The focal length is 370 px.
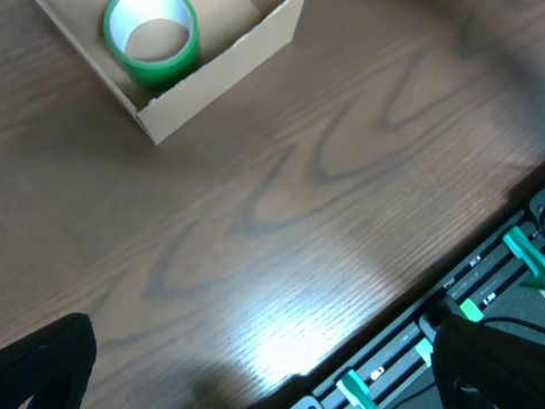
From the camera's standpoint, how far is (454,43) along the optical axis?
43.9 centimetres

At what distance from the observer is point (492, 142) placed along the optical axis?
1.412ft

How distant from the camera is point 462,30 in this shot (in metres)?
0.442

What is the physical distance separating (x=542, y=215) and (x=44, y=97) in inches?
21.24

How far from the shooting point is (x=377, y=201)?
407mm

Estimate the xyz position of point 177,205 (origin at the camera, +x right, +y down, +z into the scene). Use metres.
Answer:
(-0.099, 0.001, 0.381)

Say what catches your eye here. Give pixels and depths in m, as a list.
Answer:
- black rail (444,308): 0.370 m
- box (225,74): 0.356 m

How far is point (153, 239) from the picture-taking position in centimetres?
37.5

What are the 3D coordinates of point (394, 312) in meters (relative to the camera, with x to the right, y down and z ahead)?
(0.130, 0.116, 0.395)

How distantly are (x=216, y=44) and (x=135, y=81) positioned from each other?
0.320ft

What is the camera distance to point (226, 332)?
0.373 meters

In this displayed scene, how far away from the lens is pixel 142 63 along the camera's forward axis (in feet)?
1.100

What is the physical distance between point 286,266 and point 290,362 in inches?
3.86

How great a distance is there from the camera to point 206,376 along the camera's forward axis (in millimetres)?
366

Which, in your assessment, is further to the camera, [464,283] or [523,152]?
[523,152]

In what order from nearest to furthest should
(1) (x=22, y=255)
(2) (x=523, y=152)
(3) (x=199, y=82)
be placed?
(3) (x=199, y=82) → (1) (x=22, y=255) → (2) (x=523, y=152)

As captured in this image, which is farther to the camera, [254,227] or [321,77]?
[321,77]

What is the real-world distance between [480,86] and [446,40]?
0.223 feet
